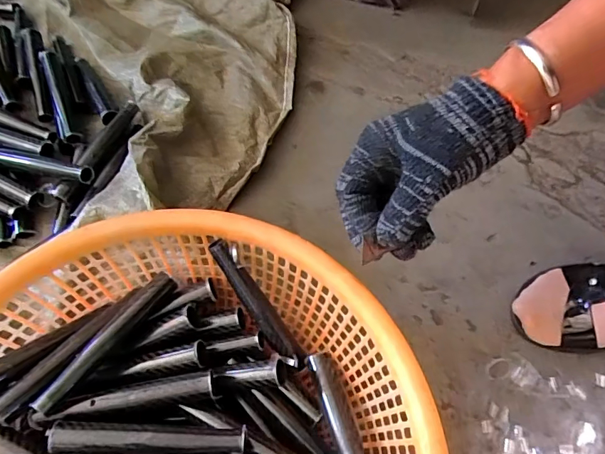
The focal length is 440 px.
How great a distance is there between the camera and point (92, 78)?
0.593 meters

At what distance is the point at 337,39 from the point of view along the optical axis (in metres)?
0.656

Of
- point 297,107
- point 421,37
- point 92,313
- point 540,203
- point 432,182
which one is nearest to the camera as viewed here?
point 432,182

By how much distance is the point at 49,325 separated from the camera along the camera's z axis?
406mm

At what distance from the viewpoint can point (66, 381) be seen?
359mm

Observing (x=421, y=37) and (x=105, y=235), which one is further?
(x=421, y=37)

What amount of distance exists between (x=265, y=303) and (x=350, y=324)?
0.082 metres

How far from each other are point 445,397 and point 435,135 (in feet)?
0.925

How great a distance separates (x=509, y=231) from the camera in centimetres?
51.4

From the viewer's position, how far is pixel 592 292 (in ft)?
1.372

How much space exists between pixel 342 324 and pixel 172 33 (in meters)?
0.497

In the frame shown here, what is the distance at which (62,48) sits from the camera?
63.7 cm

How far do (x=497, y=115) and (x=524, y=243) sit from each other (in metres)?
0.287

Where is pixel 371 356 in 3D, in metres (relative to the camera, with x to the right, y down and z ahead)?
(0.056, 0.106, 0.361)

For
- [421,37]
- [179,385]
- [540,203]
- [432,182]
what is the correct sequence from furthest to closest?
[421,37], [540,203], [179,385], [432,182]

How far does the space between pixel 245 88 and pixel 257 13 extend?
0.132 m

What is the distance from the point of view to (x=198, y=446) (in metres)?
0.342

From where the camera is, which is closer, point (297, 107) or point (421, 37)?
point (297, 107)

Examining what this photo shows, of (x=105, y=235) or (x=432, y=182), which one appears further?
(x=105, y=235)

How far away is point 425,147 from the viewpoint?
10.82 inches

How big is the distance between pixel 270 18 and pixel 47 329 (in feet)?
1.605

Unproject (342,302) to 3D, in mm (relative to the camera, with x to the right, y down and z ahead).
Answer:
(33, 61, 361)

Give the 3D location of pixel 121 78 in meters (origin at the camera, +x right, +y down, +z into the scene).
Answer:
(-0.235, -0.193, 0.576)
